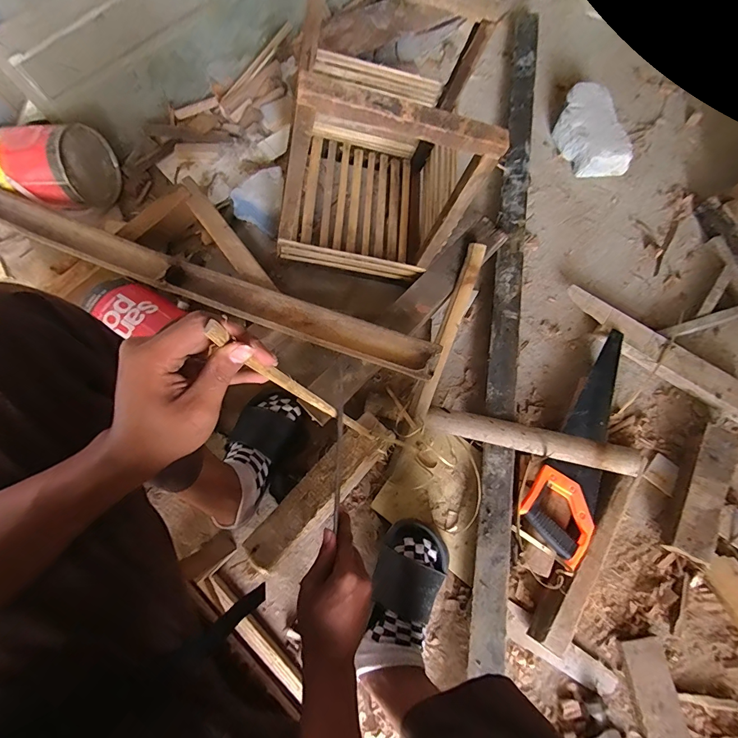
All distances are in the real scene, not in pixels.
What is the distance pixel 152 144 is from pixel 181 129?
3.06 inches

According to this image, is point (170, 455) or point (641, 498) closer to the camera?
point (170, 455)

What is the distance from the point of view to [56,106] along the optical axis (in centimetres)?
80.9

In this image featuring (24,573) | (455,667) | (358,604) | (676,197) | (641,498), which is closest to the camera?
(24,573)

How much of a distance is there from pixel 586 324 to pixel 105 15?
1.173 meters

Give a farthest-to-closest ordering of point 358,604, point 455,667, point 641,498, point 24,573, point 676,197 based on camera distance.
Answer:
point 676,197 > point 641,498 > point 455,667 > point 358,604 > point 24,573

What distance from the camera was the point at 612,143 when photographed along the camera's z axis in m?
0.844

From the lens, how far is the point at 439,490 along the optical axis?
27.96 inches

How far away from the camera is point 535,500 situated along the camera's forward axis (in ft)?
2.180

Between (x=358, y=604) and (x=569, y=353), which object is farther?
(x=569, y=353)

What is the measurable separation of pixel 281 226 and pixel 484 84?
72.0 cm

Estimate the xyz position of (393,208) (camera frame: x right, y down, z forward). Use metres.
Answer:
(0.052, -0.344, 0.834)

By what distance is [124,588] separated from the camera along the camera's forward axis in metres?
0.399

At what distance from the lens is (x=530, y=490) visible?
2.244 feet

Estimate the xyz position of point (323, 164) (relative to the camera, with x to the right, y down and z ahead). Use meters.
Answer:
(-0.097, -0.435, 0.825)

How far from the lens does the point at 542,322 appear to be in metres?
0.808

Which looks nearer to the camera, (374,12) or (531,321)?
(531,321)

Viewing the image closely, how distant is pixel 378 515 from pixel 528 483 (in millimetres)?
276

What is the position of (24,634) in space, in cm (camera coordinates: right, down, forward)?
(-29.6, 22.8, 33.3)

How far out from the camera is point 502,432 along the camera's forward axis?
0.681 m

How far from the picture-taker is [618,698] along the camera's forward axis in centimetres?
64.5

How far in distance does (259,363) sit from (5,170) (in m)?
0.878

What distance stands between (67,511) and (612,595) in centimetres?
81.6
